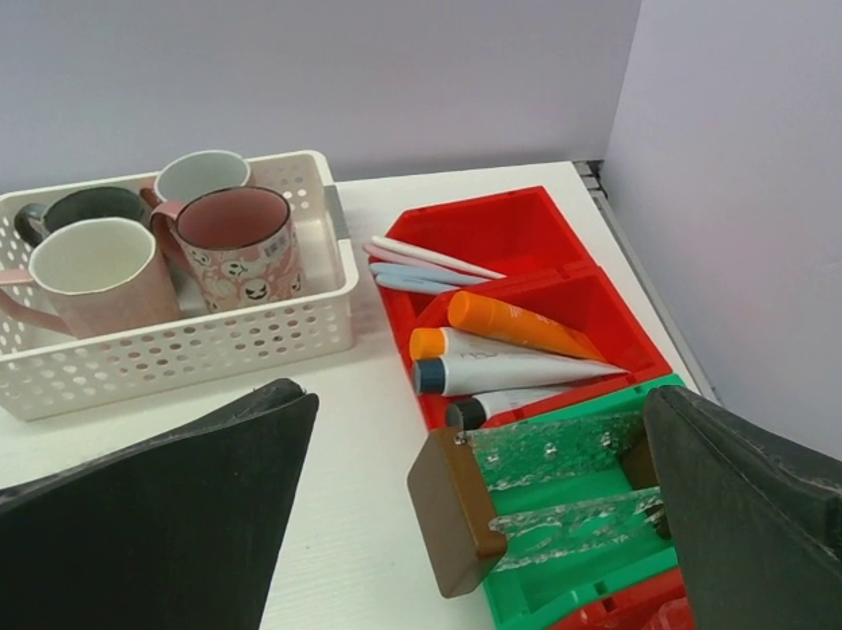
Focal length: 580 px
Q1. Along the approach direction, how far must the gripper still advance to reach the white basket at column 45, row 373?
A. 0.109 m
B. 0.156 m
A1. B

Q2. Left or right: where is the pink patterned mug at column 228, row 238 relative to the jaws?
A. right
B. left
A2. B

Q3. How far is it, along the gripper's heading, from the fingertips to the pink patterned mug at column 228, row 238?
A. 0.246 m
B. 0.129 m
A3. A

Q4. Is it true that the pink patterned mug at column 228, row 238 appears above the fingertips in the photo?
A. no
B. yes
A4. B

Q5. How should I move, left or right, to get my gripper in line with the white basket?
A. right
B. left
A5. B

